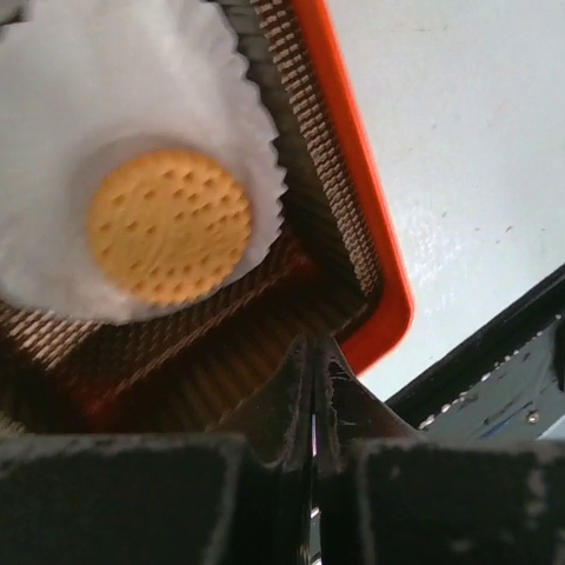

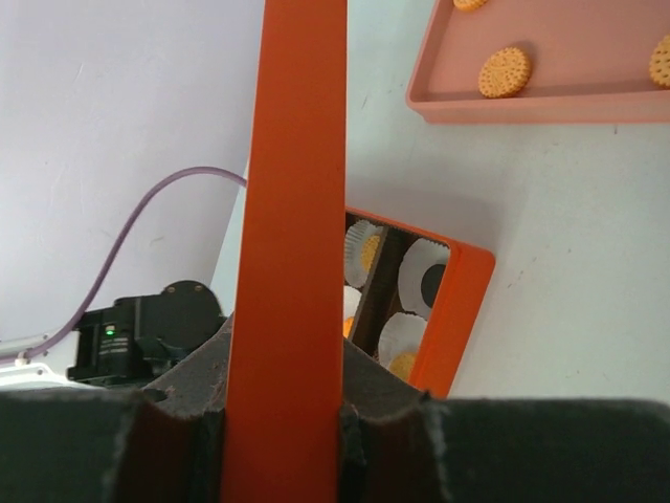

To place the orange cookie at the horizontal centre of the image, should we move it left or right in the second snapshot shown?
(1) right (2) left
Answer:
2
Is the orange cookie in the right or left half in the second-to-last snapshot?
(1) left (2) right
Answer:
1
